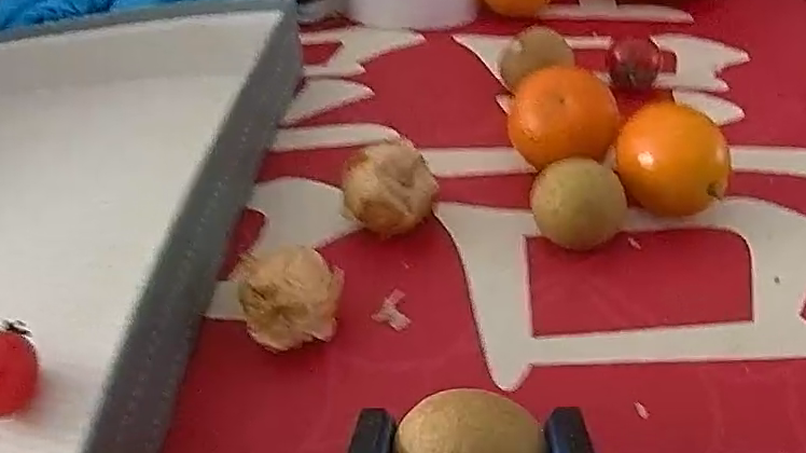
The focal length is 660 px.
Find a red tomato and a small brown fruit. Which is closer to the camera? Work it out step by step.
Red tomato: pixel (0, 371), depth: about 14.0 cm
Small brown fruit: pixel (575, 195), depth: about 18.0 cm
Depths: 14.0 < 18.0
Closer: red tomato
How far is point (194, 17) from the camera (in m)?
0.25
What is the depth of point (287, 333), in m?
0.16
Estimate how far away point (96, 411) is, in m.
0.12
